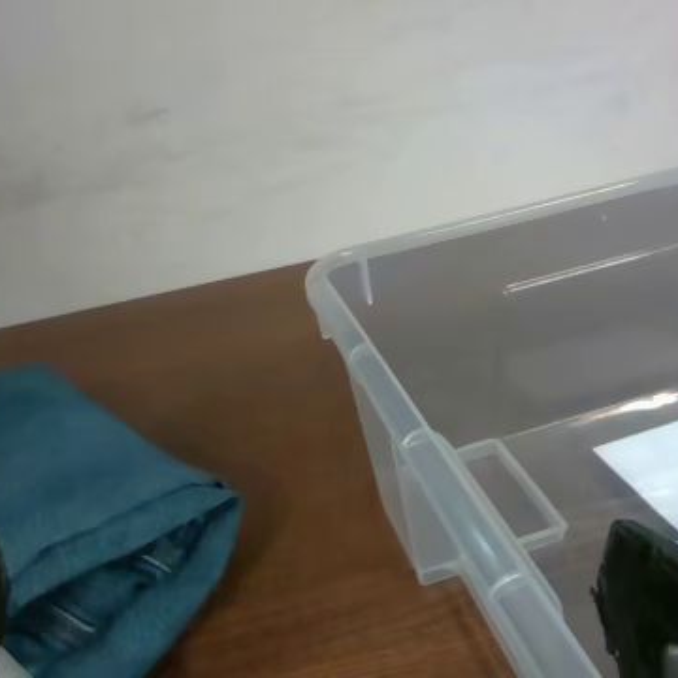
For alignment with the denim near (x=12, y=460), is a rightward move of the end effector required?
No.
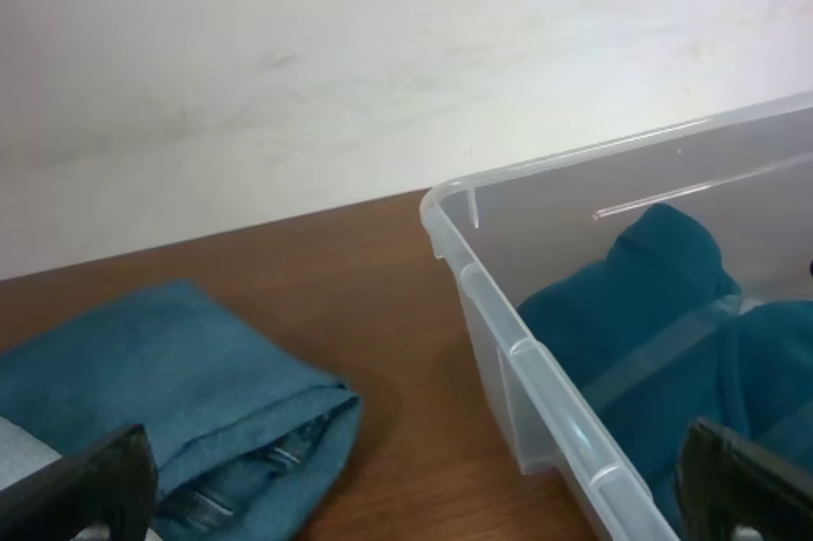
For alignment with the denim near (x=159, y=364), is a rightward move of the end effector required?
No.
